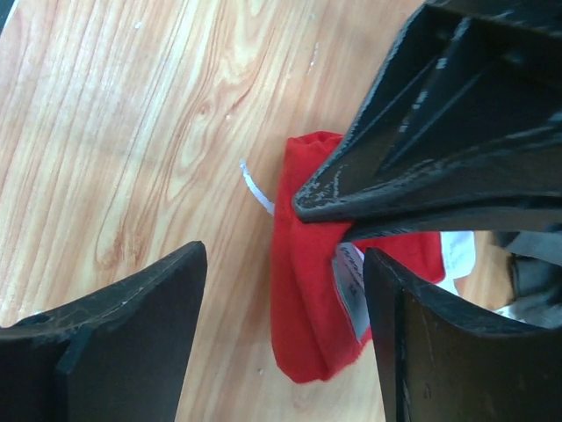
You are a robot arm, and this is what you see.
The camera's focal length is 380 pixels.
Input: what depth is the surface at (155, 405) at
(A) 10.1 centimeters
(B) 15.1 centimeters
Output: A
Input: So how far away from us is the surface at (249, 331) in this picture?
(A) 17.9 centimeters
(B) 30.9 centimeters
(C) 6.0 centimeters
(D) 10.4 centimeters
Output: A
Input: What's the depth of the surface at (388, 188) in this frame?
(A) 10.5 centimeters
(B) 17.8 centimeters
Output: A
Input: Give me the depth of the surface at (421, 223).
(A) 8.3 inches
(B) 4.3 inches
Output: B
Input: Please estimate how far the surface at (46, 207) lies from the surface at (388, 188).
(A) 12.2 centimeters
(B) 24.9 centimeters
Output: A
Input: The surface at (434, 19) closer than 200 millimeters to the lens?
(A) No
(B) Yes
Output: B
